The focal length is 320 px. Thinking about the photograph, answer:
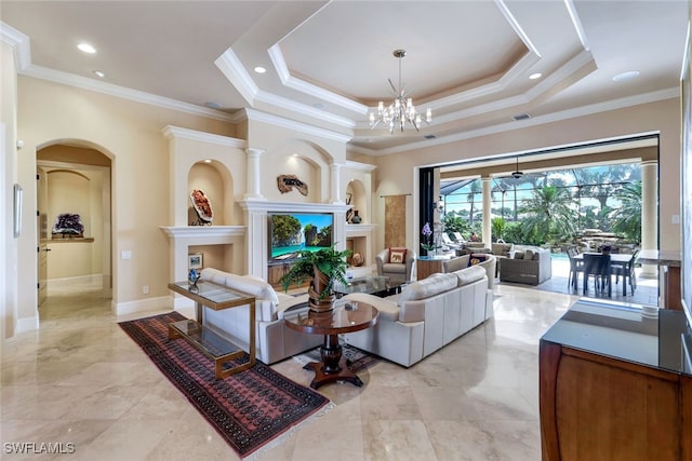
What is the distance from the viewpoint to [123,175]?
4930mm

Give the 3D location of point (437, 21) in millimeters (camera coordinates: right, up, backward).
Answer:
(1086, 2494, -3770)

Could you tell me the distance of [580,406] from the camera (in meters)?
1.25

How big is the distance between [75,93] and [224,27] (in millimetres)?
2818

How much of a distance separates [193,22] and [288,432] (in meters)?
3.86

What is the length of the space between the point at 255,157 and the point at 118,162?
210 centimetres

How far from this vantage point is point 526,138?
620 centimetres

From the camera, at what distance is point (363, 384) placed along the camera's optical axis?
2773mm

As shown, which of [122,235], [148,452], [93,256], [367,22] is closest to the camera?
[148,452]

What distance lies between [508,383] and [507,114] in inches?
194

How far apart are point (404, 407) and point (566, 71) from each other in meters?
5.08

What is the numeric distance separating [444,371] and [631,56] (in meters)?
4.20

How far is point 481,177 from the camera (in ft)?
37.4

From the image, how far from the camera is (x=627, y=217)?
11.0m

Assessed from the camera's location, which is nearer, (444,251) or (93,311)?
(93,311)

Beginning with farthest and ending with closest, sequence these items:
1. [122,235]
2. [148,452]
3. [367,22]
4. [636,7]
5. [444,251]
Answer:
[444,251]
[122,235]
[367,22]
[636,7]
[148,452]

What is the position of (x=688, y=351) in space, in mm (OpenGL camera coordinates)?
(1336, -473, -1238)

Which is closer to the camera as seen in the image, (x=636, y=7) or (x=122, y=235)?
(x=636, y=7)

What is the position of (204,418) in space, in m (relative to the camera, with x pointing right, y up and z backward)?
(-1.03, -1.38, -2.32)

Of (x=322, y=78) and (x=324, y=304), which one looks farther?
(x=322, y=78)

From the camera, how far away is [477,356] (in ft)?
11.1

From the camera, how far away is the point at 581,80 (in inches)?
173

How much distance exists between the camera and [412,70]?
507 cm
